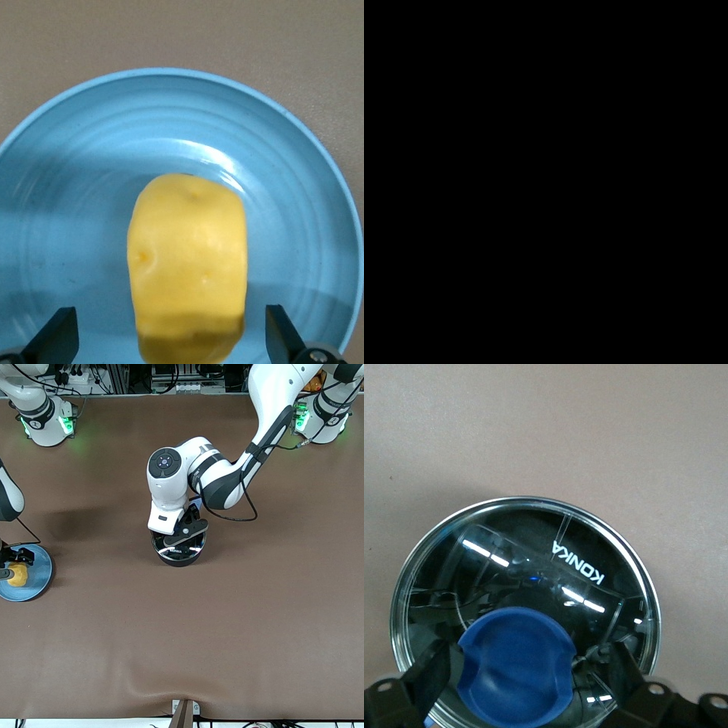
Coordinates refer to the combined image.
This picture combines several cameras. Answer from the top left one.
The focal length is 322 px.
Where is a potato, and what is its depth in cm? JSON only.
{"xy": [187, 278], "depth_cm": 13.0}
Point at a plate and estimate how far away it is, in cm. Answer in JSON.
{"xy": [34, 225], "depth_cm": 16.5}
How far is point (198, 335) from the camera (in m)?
0.133
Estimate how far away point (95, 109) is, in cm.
15.3
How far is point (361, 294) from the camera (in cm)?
15.5
